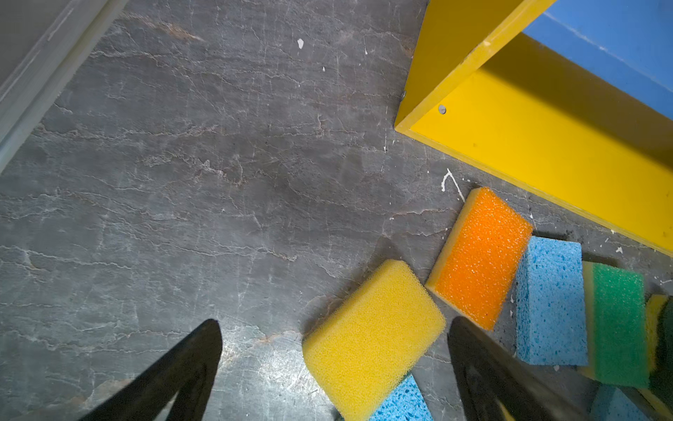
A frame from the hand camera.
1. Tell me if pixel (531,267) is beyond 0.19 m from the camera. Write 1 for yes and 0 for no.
1
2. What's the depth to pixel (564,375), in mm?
256 mm.
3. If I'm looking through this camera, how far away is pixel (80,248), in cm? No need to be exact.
18 cm.
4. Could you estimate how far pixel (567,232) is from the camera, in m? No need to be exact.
0.28 m.
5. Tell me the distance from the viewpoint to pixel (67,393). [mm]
169 mm.
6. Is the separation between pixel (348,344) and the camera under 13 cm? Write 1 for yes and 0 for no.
0
